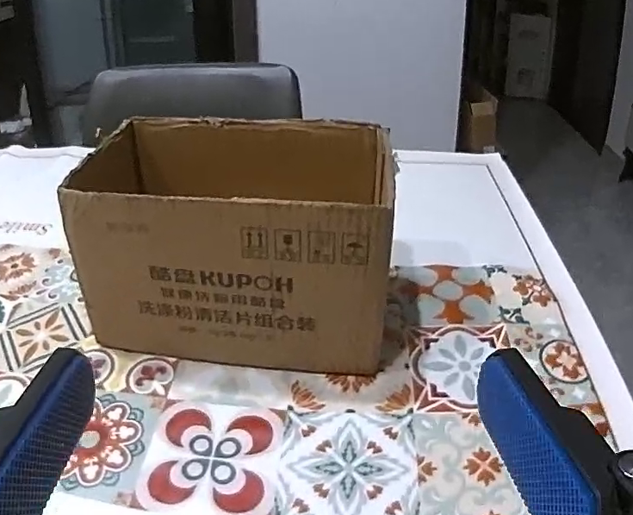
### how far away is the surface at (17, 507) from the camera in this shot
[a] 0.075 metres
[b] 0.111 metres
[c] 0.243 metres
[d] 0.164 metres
[a]

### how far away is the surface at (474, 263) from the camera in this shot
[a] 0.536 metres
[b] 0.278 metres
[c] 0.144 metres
[a]

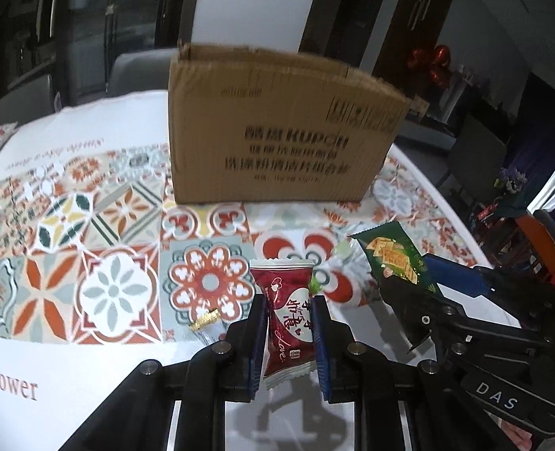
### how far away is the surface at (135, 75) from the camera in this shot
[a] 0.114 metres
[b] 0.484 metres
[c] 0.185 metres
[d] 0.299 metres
[b]

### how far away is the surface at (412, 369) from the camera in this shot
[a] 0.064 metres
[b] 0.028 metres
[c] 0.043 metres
[a]

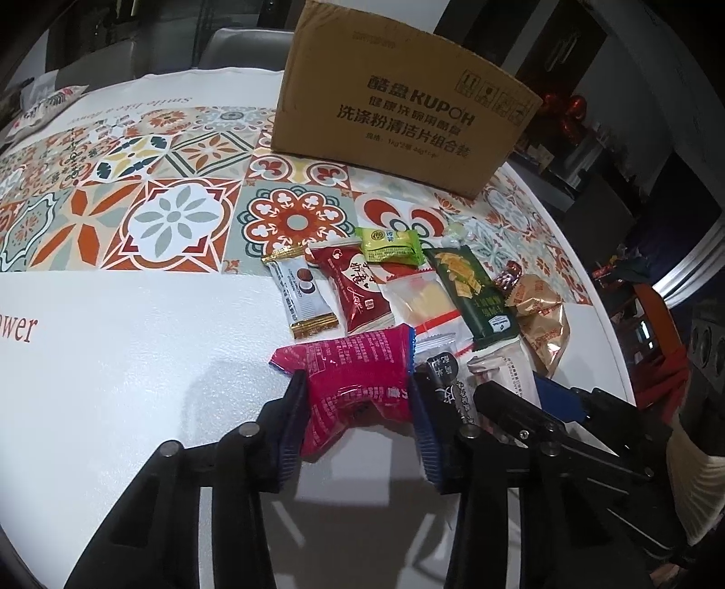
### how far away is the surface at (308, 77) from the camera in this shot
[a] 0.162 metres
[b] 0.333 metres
[a]

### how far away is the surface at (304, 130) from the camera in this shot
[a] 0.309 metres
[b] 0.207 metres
[b]

